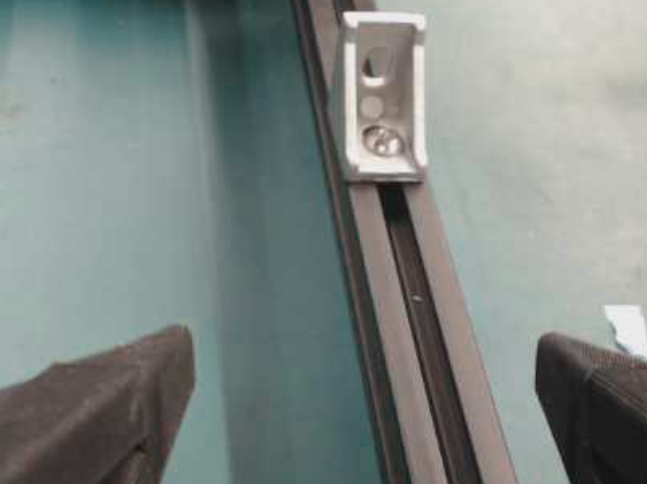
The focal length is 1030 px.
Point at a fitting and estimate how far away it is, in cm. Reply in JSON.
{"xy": [381, 92], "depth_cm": 24.6}
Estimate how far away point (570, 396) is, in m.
0.150
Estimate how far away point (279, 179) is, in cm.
28.7
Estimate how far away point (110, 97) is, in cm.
30.1
